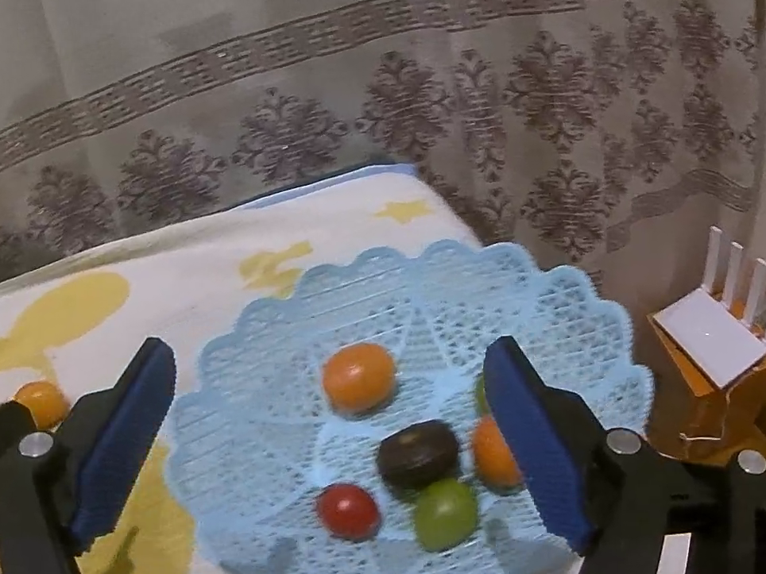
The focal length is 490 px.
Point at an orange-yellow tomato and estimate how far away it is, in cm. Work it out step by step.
Location: (359, 376)
Endpoints: (325, 392), (393, 362)
Apparent size = √((393 - 325)² + (392 - 362)²) = 74 px
Real size ≈ 4.0 cm
Depth = focal length · real size / apparent size = 490 · 4.0 / 74 = 26.5 cm
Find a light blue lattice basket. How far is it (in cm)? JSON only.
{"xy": [257, 441], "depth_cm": 23.2}
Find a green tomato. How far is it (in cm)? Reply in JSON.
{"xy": [447, 516], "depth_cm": 16.5}
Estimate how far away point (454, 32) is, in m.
0.47
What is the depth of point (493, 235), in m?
0.58
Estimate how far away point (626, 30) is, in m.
0.57
